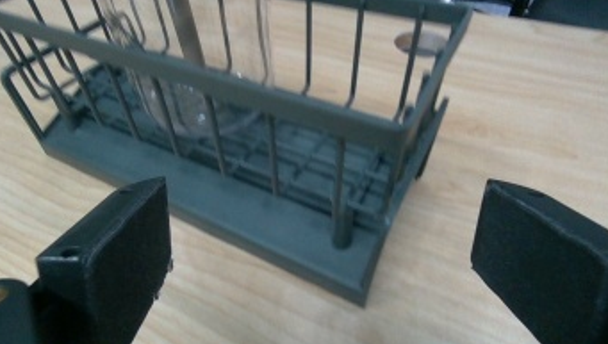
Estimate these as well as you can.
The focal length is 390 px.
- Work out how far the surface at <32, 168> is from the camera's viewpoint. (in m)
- 0.244 m
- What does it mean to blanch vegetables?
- Boil them briefly, then cool them in ice water
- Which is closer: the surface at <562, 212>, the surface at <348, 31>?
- The surface at <562, 212>
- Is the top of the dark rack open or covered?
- The top of the rack is open.
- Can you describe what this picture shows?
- A dark grey-green rack holding a clear, see-through container sits on a light wood-grain surface, with two black gripper fingers in the foreground.
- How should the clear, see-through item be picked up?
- Gently, with a light grip
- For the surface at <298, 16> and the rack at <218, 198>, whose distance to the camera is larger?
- The surface at <298, 16>
